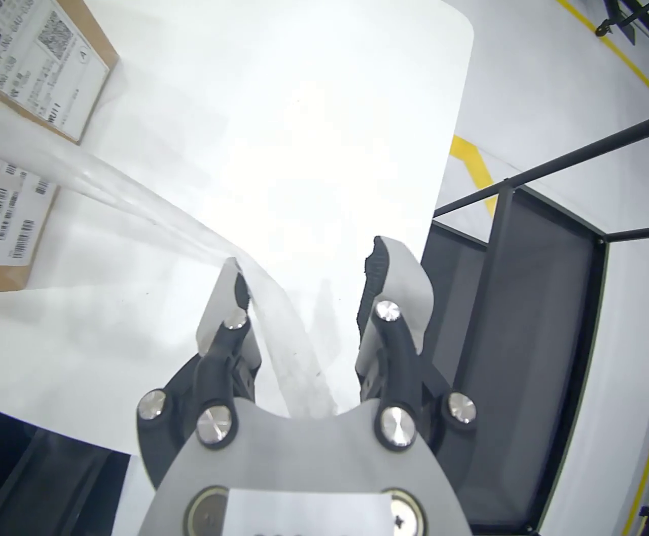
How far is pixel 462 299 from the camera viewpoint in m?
0.850

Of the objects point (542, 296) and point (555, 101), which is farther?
point (555, 101)

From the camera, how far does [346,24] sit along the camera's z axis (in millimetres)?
257

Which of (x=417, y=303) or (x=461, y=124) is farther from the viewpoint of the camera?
(x=461, y=124)

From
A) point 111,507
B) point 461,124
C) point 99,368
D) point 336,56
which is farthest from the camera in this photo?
point 461,124

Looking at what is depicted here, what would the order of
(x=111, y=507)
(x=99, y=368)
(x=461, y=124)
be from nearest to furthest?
(x=99, y=368)
(x=111, y=507)
(x=461, y=124)

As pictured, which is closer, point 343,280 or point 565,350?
point 343,280

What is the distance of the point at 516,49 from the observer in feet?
3.585

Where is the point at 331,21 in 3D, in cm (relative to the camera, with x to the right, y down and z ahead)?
(2.4, -26.6, 25.4)

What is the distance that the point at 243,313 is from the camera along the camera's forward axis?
9.1 centimetres

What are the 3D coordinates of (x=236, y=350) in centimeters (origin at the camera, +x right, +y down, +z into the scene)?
(-2.5, 3.0, 8.0)

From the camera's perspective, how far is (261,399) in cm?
23.2

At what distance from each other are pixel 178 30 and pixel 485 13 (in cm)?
168.4

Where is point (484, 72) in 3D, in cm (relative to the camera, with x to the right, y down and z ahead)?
(82.7, -88.1, 104.3)

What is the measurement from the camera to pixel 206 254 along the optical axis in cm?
22.8

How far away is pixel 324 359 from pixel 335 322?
3.8 centimetres

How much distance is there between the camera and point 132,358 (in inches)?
8.54

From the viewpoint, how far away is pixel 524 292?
1.727 ft

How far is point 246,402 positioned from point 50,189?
267mm

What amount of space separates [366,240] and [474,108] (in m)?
1.219

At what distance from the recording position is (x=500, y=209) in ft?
1.717

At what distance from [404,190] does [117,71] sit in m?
0.308

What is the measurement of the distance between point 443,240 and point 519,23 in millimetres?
1397
